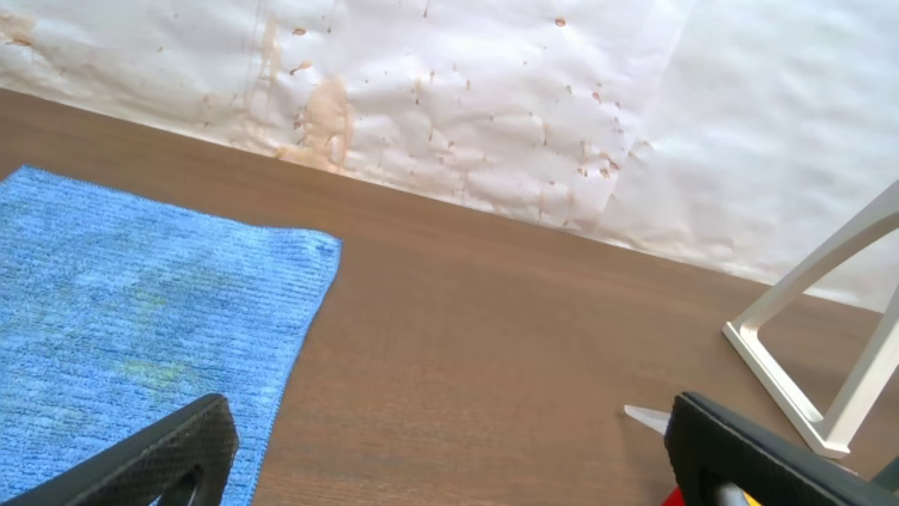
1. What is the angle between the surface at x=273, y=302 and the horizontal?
2 deg
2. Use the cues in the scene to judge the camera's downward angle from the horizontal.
29 deg
